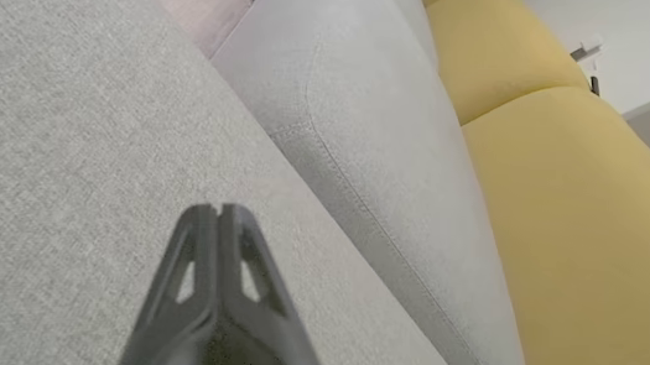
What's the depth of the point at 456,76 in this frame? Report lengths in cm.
About 193.8 cm

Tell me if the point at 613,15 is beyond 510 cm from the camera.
No

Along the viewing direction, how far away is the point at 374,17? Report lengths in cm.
About 112.3 cm

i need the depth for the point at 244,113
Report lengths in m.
About 0.389 m

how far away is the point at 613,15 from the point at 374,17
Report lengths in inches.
About 65.1 in

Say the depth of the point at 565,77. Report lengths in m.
About 1.720 m

